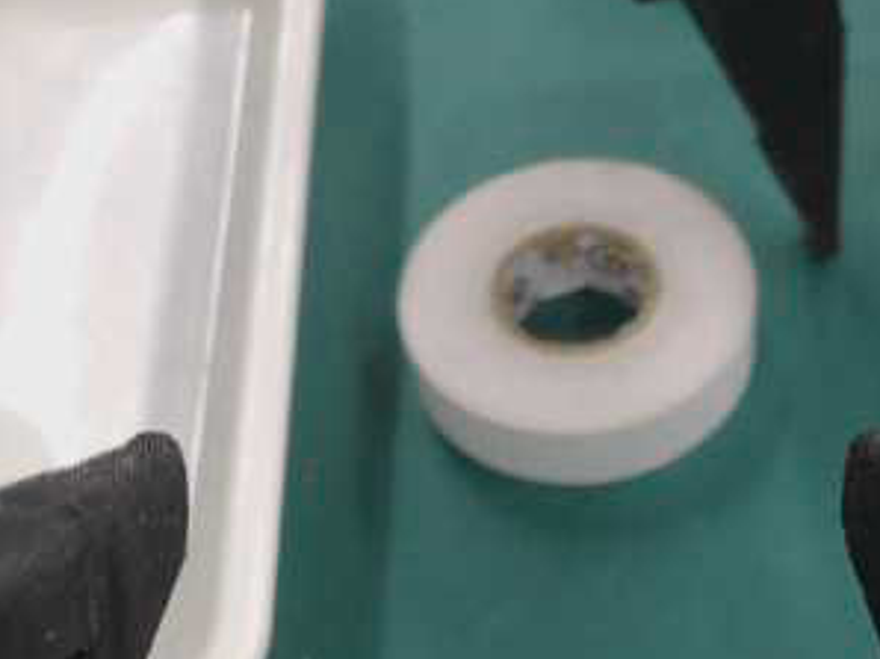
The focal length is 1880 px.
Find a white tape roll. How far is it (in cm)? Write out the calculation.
Pixel: (556, 409)
Edge pixels: (400, 322), (754, 322)
Apparent size = 754 − 400 = 354 px
Physical size ≈ 7.4 cm
Distance = focal length × physical size / apparent size = 1880 × 7.4 / 354 = 39.3 cm
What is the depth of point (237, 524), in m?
0.345
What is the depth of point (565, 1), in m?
0.483
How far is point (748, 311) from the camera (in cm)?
38.9
